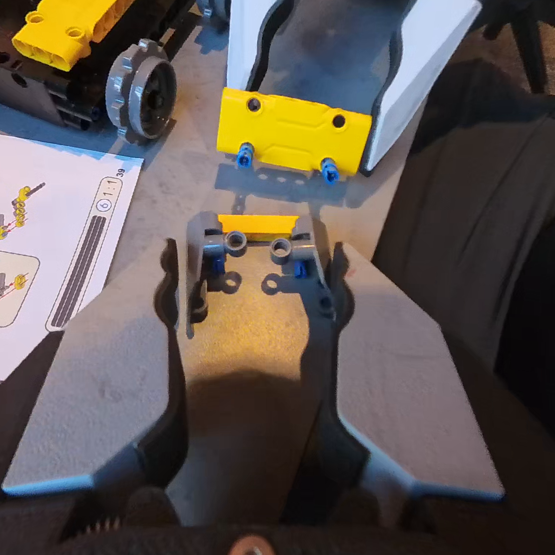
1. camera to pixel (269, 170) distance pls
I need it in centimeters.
18.1 centimeters
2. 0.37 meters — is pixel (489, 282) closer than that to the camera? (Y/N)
Y
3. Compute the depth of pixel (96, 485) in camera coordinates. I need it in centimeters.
6.0 centimeters
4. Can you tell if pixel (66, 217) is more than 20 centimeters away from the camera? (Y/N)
N
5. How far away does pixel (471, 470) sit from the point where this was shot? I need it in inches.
2.6 inches
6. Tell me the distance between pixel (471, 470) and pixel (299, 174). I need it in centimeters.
14.1 centimeters
